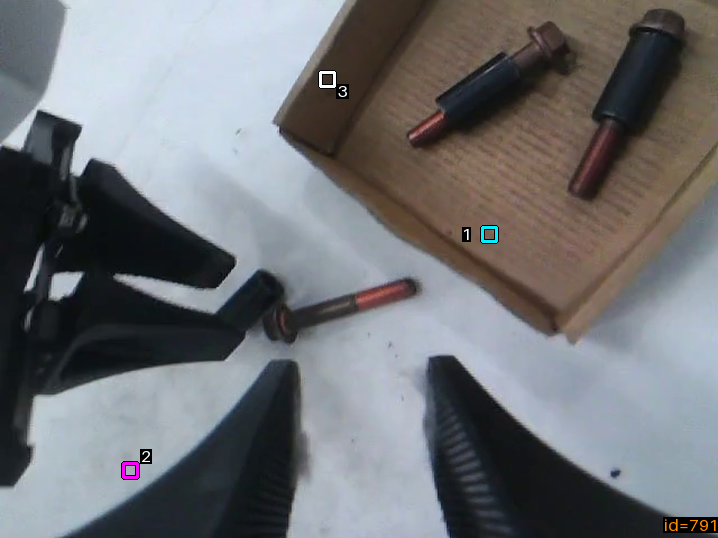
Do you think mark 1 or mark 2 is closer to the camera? mark 1
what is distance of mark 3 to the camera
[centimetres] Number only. 25.8
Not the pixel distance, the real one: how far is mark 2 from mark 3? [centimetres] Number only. 23.4
